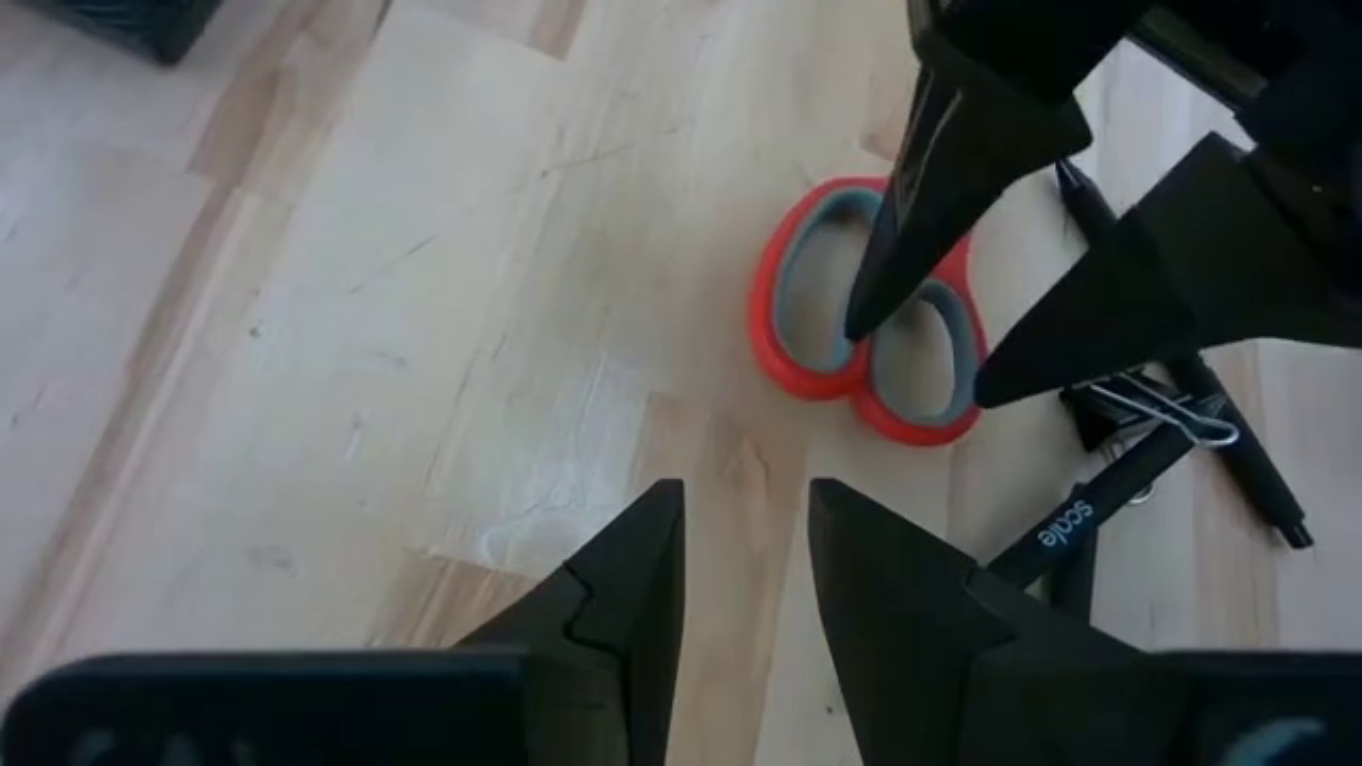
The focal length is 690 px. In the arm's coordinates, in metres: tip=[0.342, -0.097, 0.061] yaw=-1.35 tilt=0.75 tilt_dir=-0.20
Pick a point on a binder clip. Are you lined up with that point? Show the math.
Binder clip: at (1150, 405)
Going straight down, the gripper lands at: (647, 544)
Error right in the picture ≈ 0.144 m
Error up in the picture ≈ 0.042 m
Picture right, in the arm's axes = (cos(yaw), sin(yaw)) = (cos(-1.35), sin(-1.35)) = (0.219, -0.976)
Picture up, in the arm's axes = (-sin(yaw), cos(yaw)) = (0.976, 0.219)
Move = error right × picture right + error up × picture up = 0.144 × (0.219, -0.976) + 0.042 × (0.976, 0.219) = (0.073, -0.131) m
New position = tip + move = (0.342, -0.097) + (0.073, -0.131) = (0.415, -0.228) m
Length of the move = √(0.073² + (-0.131)²) = 0.150 m
Lined up (within 0.02 m)? 0.150 ≥ 0.02, so no
